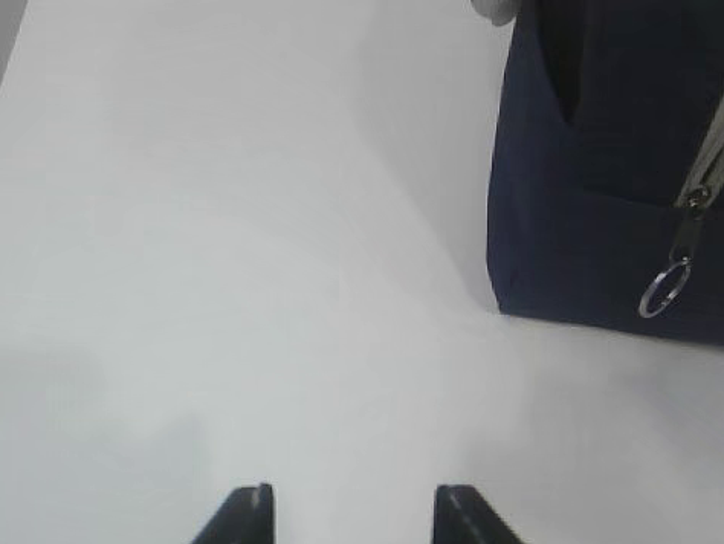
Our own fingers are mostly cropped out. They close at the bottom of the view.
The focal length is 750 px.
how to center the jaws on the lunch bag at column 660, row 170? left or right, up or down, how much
right by 13.2 centimetres, up by 2.6 centimetres

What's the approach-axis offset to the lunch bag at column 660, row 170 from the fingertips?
22.4 centimetres

